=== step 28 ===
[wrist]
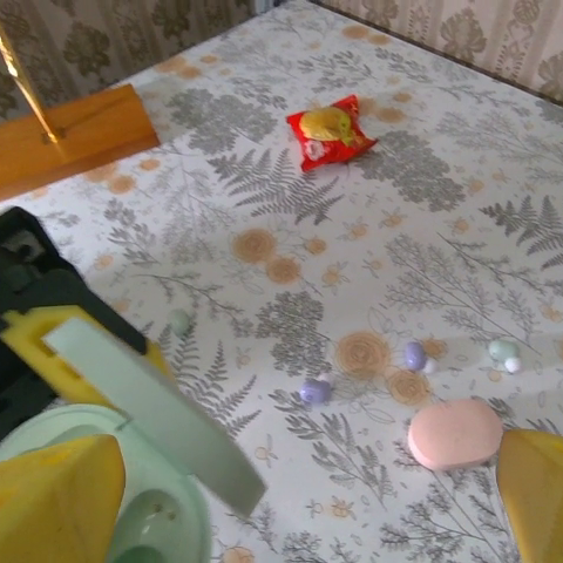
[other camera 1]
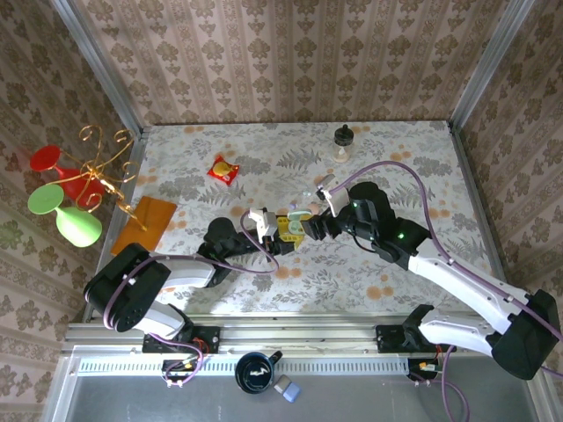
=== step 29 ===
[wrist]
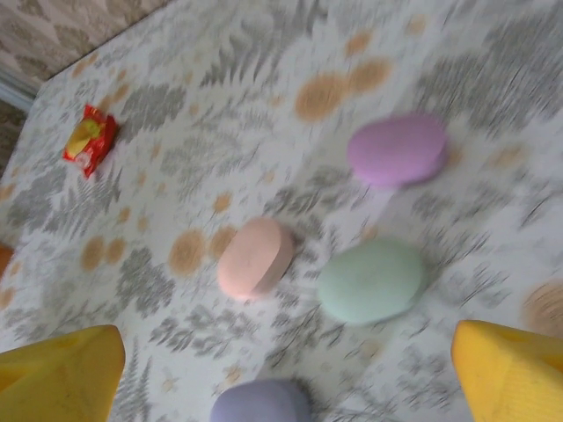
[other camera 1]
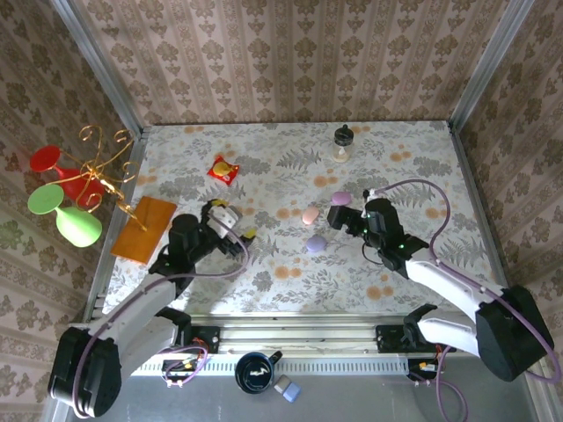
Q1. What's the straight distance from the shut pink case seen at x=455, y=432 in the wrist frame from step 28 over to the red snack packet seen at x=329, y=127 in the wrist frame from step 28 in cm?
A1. 33

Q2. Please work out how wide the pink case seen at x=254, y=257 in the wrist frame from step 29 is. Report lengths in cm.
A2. 4

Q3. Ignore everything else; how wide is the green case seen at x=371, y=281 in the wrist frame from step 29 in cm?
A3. 4

